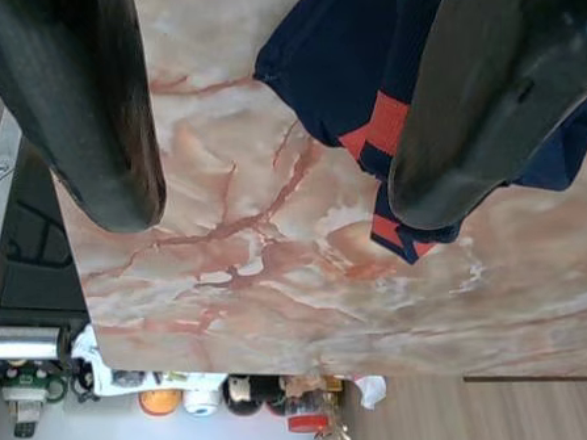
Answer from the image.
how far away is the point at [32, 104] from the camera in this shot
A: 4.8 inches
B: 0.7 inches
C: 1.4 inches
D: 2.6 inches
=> D
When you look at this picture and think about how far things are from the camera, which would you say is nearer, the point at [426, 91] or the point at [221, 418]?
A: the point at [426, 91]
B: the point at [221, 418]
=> A
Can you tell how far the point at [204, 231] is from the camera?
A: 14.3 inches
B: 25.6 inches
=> A
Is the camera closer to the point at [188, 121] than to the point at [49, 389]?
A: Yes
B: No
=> A
